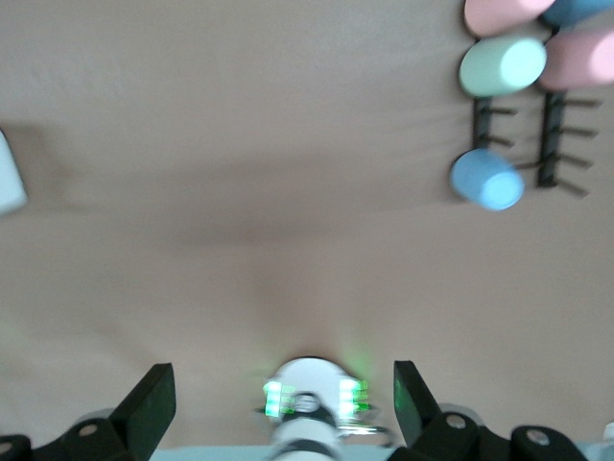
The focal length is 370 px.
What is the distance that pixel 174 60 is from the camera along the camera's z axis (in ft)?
1.88

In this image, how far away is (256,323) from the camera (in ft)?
2.43

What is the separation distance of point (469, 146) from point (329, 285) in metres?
0.34

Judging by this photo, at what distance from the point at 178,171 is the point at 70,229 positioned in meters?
0.24

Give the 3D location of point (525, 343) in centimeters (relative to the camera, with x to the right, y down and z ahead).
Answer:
(42.4, 21.9, 72.3)

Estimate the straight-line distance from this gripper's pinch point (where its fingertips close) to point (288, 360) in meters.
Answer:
0.64

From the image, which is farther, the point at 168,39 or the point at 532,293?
the point at 532,293

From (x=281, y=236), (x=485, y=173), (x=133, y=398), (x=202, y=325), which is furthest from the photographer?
(x=202, y=325)

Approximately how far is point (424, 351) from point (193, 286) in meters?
0.48

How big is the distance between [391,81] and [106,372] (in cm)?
81.7

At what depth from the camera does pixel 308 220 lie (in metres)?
0.66

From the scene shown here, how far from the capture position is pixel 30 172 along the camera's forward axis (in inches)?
25.47

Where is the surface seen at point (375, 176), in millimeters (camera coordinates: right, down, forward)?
(111, -94, 625)

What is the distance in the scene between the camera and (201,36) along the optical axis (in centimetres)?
55.7

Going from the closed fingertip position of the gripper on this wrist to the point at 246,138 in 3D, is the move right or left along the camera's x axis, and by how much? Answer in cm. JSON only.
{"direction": "left", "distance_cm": 9.4}

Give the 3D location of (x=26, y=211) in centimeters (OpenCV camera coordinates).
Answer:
(-51.9, -3.7, 67.4)

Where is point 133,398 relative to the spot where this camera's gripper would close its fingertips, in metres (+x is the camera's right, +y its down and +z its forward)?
(-0.047, -0.006, -0.044)

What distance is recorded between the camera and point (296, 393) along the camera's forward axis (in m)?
0.74

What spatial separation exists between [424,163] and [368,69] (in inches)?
6.88

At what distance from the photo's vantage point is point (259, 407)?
819 millimetres

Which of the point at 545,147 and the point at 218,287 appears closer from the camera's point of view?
the point at 545,147

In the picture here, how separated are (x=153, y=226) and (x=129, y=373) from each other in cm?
35.8

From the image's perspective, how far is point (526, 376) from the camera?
750 mm

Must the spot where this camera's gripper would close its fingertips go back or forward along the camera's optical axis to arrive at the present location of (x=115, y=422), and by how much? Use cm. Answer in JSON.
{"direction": "back", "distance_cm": 5.2}

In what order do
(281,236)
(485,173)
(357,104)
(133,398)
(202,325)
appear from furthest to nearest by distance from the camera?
(202,325) → (281,236) → (357,104) → (485,173) → (133,398)

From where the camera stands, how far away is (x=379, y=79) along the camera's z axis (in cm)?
57.1

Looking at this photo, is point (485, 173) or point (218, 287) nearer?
point (485, 173)
